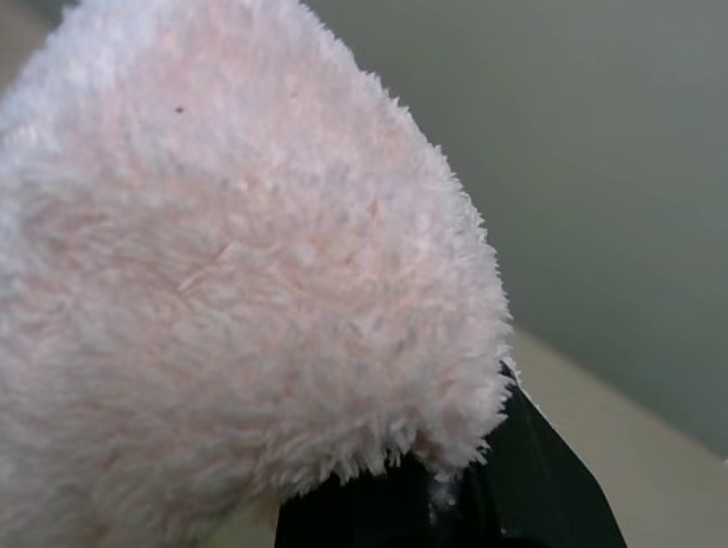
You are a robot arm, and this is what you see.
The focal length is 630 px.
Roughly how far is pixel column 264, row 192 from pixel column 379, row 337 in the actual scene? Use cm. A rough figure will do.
About 2 centimeters
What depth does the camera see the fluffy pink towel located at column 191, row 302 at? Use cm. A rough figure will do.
About 6 centimeters
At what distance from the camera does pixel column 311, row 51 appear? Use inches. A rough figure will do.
About 3 inches
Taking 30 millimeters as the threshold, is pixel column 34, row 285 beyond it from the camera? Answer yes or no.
Yes
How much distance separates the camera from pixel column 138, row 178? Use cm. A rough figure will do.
About 6 centimeters
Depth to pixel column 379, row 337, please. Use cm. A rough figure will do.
About 6 centimeters
